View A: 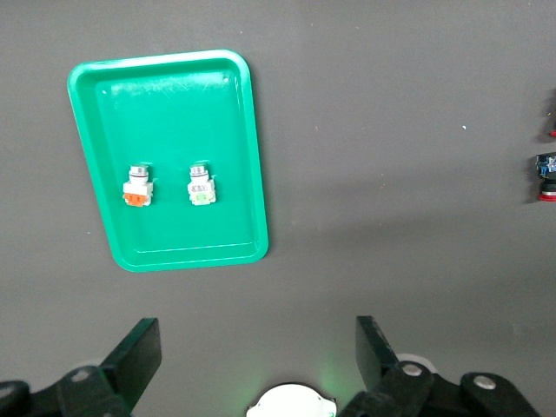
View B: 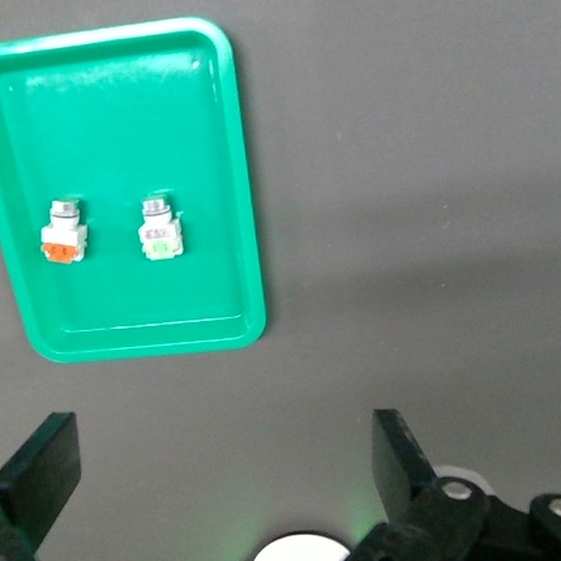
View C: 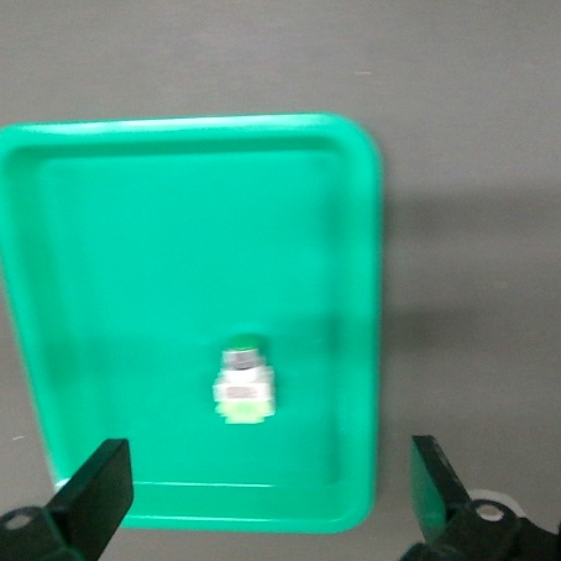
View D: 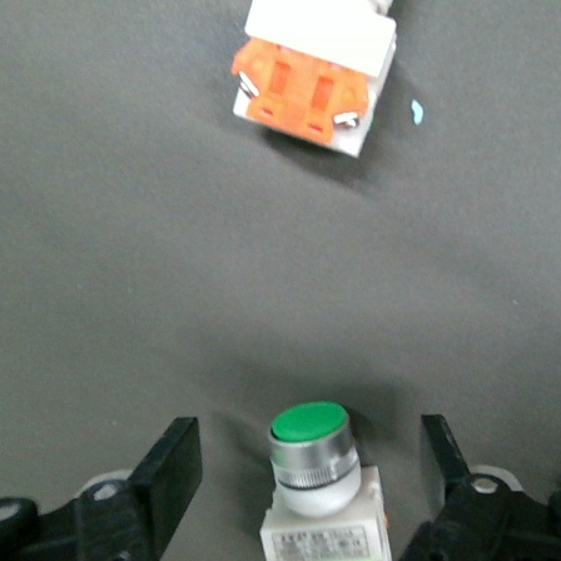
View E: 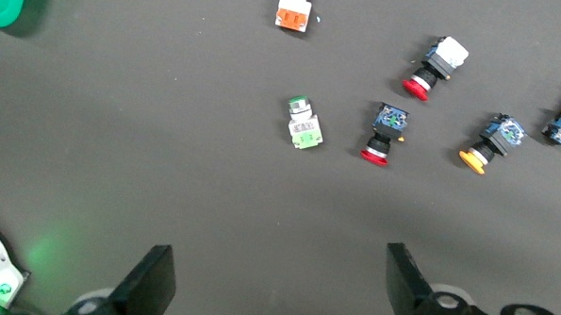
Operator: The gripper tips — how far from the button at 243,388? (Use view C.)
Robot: The button at 243,388 lies roughly 19.5 cm from the fingertips.
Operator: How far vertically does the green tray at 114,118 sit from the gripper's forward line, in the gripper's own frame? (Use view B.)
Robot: The gripper's vertical error to the green tray at 114,118, expressed in its own frame, is 16.7 cm up.
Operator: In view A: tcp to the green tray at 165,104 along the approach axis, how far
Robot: In the gripper's forward direction, the gap from the tips to the green tray at 165,104 measures 36.8 cm.
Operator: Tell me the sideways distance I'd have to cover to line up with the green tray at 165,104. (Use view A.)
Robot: To line the gripper up with the green tray at 165,104, it needs to move 16.7 cm to the left.
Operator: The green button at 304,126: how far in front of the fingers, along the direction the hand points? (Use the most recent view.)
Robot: The axial distance from the jaws to the green button at 304,126 is 30.2 cm.
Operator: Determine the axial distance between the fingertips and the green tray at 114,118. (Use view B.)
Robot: The gripper's remaining advance to be level with the green tray at 114,118 is 35.5 cm.
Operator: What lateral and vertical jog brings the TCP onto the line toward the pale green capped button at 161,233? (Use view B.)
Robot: In the plane at right angles to the fingers, the tool must move to align with the pale green capped button at 161,233 by 8.9 cm to the left and 5.1 cm up.
